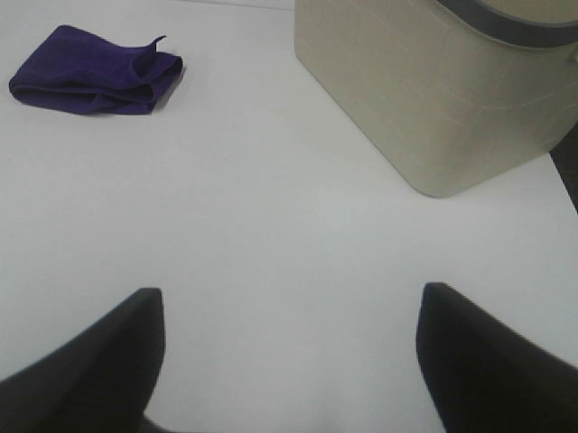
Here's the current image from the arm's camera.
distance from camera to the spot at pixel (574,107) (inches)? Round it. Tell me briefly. It's roughly 18 inches from the lens.
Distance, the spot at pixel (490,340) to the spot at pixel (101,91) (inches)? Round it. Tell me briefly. About 21 inches apart.
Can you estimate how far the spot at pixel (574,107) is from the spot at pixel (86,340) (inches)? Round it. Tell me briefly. My estimate is 20 inches.
